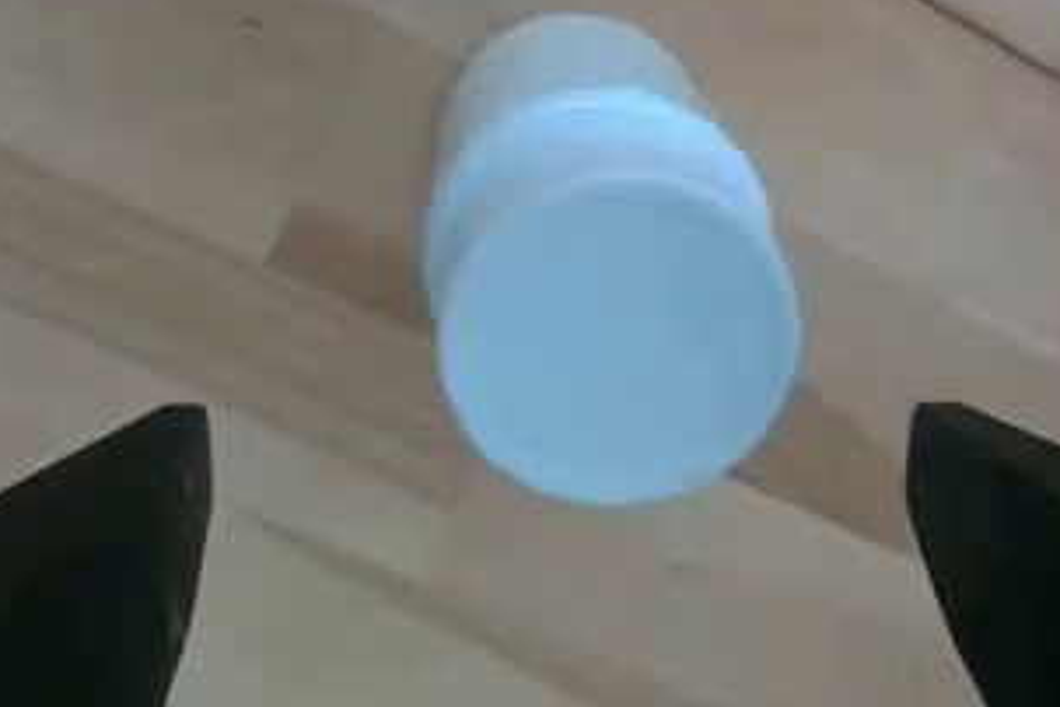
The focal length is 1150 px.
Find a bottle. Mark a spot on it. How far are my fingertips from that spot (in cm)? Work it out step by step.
Where the fingertips would meet: pixel (592, 472), depth: about 10.9 cm
Bottle: pixel (599, 278), depth: about 10.6 cm
Ahead = object depth - fingertip depth = 10.6 - 10.9 = -0.3 cm
Right of the fingertips: about 0.0 cm
Down from the fingertips: about -1.8 cm
Distance = sqrt(ahead^2 + right^2 + down^2) = sqrt((-0.3)^2 + 0.0^2 + (-1.8)^2) = 1.8 cm
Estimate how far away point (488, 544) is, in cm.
20.0
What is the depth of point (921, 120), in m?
0.17
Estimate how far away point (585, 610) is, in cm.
20.6
